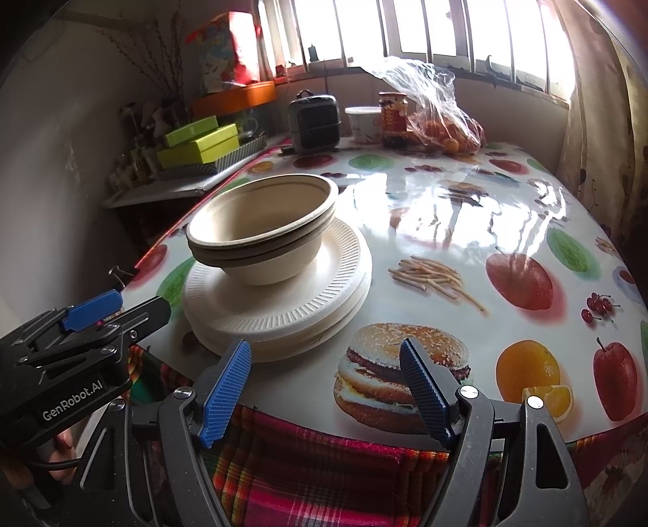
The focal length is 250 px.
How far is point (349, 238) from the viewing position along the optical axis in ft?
0.742

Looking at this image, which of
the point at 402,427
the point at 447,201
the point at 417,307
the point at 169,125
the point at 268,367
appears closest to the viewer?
the point at 402,427

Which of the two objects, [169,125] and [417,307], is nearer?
[417,307]

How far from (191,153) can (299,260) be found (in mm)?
590

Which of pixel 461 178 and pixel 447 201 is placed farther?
pixel 461 178

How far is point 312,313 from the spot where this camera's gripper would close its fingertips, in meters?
0.040

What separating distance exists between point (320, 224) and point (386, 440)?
0.147 meters

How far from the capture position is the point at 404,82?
45.0cm

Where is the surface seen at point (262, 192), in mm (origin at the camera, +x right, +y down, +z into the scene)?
(-64, -87, 245)

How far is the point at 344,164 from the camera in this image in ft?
1.473

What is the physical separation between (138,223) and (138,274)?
0.836m

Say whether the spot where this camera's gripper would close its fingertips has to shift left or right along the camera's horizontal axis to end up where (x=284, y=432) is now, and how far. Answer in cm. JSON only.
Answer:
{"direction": "left", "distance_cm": 2.7}

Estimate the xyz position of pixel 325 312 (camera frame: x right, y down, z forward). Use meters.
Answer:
(0.002, 0.025, 0.167)

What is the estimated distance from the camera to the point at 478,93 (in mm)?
494

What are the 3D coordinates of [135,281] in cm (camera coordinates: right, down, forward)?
(-26.6, 0.9, 28.1)

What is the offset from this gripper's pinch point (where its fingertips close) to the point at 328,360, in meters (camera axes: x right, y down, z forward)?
(0.002, 0.024, 0.041)

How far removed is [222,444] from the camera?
149 mm

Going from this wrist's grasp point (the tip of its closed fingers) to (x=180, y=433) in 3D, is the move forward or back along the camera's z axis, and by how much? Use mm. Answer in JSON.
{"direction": "back", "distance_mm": 76}

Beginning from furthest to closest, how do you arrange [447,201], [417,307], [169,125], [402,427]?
[169,125] > [447,201] > [417,307] > [402,427]

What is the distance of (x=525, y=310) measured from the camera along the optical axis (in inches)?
6.53

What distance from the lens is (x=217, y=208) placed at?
0.736 ft

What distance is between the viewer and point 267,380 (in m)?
0.164

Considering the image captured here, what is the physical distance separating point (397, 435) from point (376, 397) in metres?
0.030

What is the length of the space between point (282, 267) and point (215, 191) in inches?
14.65

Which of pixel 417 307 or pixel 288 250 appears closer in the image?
pixel 288 250

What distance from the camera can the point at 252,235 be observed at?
24.6 centimetres
